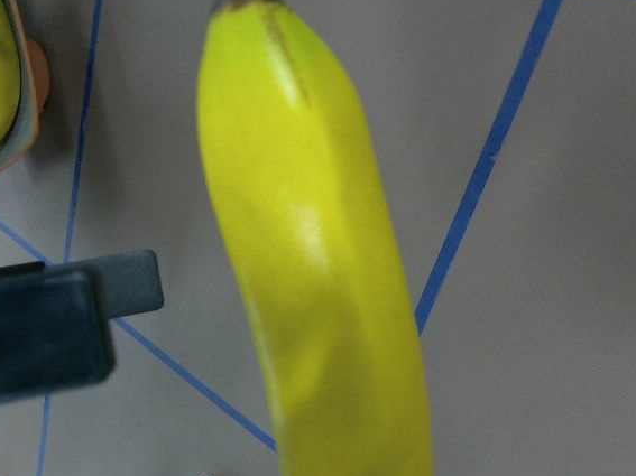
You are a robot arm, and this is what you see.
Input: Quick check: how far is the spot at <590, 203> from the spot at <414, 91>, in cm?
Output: 12.5
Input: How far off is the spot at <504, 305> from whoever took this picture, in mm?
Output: 320
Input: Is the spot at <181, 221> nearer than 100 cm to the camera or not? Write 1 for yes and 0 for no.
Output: 1
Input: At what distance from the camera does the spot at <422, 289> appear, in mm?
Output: 349
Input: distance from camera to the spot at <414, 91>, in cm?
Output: 33.2
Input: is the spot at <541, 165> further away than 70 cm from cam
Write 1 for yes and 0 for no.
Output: 0
